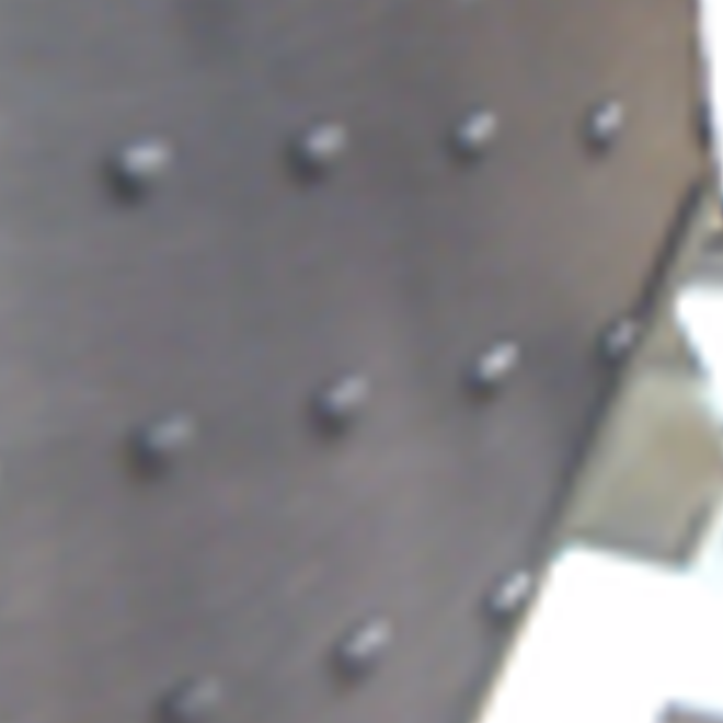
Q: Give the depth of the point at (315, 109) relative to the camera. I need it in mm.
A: It's roughly 152 mm from the lens.
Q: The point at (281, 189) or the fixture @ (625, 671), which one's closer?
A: The nearer one is the point at (281, 189).
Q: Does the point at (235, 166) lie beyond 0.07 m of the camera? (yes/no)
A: Yes
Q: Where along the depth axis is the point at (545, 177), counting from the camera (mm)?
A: It's about 172 mm away.
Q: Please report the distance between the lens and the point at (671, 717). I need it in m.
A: About 0.186 m from the camera.
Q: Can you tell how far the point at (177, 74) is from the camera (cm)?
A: Its depth is about 14.3 cm.
